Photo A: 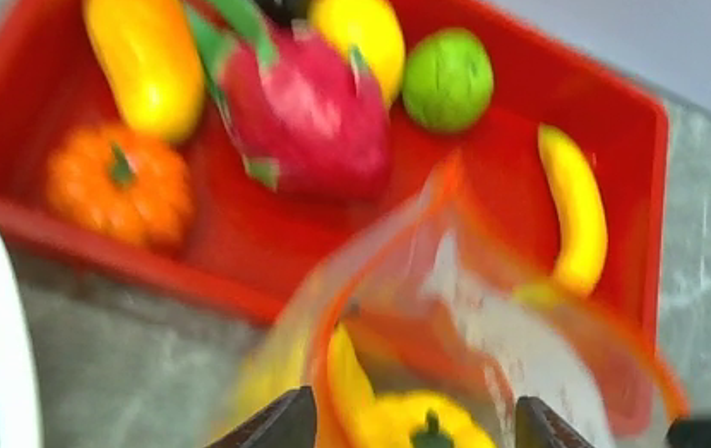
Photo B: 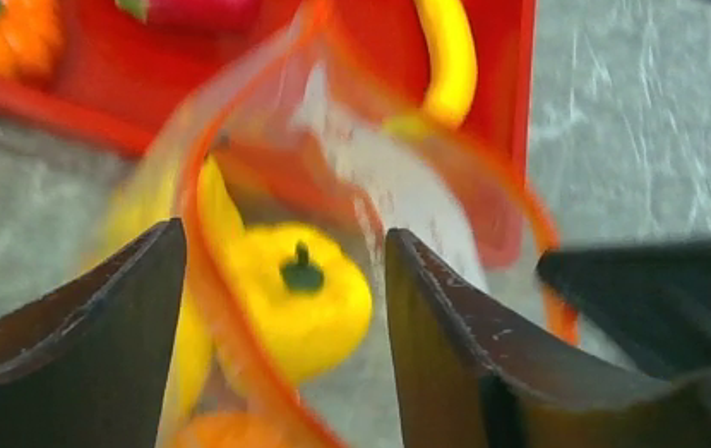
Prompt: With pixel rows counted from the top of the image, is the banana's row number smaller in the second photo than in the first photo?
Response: Yes

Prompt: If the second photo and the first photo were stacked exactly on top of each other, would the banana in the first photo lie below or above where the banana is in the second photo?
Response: Below

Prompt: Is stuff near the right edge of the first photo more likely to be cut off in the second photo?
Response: No

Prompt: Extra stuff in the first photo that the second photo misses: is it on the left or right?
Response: Left

